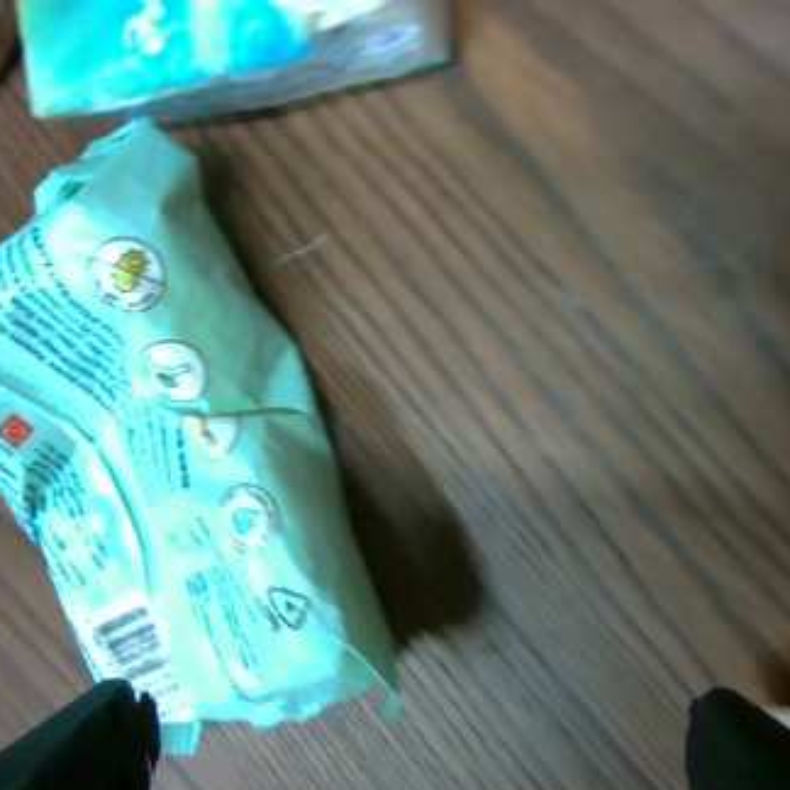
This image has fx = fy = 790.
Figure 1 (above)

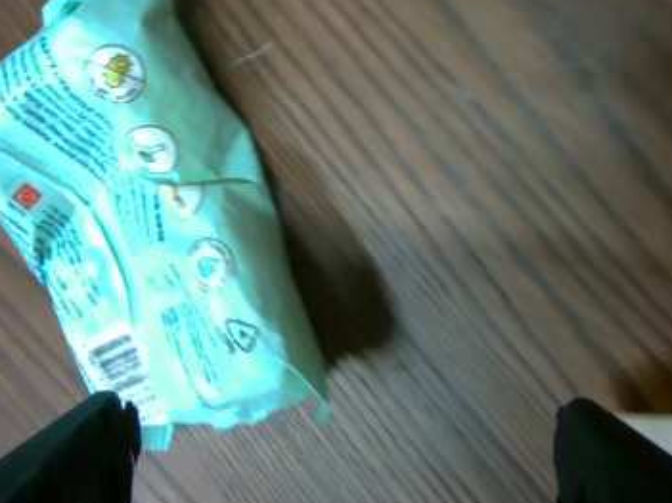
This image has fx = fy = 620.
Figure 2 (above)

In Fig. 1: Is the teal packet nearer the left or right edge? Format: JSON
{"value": "left"}
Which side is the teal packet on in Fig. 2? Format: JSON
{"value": "left"}
